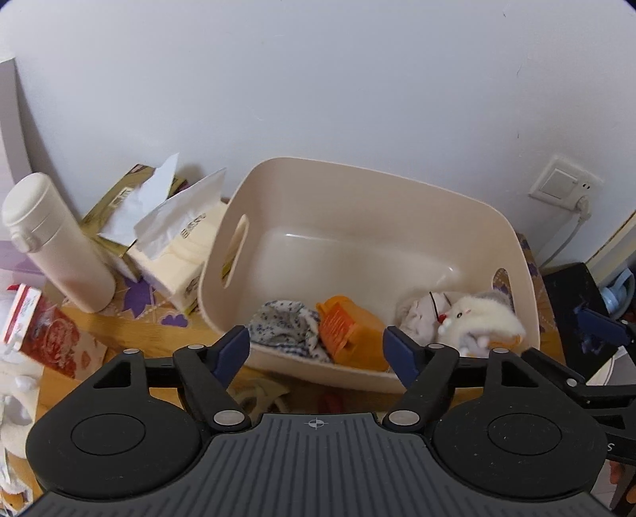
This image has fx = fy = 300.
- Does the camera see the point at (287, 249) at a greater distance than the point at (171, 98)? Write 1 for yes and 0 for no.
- 1
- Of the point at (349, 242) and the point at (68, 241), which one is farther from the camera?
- the point at (349, 242)
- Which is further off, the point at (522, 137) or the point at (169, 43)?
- the point at (522, 137)
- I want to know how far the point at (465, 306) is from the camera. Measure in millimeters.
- roughly 230 mm
